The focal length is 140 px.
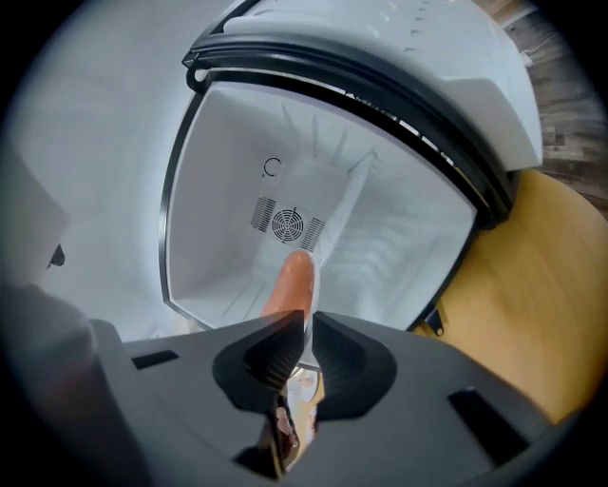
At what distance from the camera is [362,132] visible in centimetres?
12.8

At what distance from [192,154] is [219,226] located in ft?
0.60

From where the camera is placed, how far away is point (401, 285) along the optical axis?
0.23 metres

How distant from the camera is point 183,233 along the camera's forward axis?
0.633ft

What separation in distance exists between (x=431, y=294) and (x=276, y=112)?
332 mm

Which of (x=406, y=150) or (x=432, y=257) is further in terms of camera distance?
(x=432, y=257)

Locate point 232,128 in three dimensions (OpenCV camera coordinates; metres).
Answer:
(-0.114, -0.172, 0.169)

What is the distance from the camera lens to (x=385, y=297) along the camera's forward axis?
0.836 feet

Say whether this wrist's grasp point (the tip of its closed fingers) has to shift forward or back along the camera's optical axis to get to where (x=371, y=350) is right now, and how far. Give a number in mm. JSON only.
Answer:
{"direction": "back", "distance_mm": 51}

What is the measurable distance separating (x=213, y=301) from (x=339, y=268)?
311mm

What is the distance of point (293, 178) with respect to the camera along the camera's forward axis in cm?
32.6

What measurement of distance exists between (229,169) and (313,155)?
0.549 ft

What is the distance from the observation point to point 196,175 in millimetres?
167

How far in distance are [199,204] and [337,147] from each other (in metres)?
0.24

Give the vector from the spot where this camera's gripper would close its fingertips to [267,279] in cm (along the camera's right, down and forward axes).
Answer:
(-11.0, 5.3, 29.8)

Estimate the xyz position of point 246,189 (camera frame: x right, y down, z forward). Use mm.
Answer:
(-155, -135, 337)

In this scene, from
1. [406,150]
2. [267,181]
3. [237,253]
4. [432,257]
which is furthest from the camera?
[237,253]

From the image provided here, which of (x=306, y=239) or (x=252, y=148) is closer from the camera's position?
(x=252, y=148)

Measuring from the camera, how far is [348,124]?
4.91 inches

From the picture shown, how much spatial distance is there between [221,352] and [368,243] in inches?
14.29

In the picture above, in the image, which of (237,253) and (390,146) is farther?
(237,253)

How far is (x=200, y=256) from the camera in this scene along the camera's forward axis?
0.26 meters

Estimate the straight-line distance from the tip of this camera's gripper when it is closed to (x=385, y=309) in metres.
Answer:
0.21

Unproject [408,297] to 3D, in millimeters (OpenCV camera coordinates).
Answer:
(166, 90, 202)

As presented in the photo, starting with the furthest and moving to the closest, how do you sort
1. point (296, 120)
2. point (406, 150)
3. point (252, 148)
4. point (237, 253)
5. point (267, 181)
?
point (237, 253), point (267, 181), point (252, 148), point (296, 120), point (406, 150)

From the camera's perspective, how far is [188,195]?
0.560 feet

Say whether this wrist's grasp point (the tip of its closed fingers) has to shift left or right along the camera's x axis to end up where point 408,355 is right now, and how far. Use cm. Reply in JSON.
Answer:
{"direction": "right", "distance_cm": 5.1}
